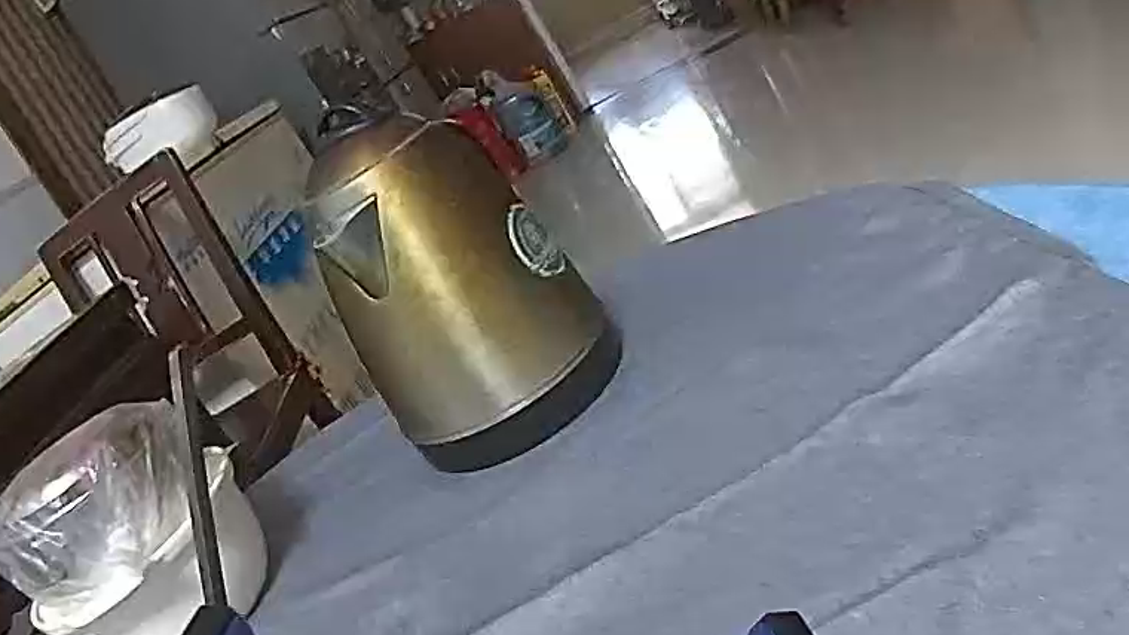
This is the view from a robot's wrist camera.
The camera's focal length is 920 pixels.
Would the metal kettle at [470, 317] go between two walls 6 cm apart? Nope
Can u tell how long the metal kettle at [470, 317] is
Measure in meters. 0.225 m
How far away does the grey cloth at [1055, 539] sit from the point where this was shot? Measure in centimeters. 28.4 cm
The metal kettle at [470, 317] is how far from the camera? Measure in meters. 0.546 m
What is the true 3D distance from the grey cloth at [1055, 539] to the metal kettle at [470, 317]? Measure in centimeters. 35.4 cm
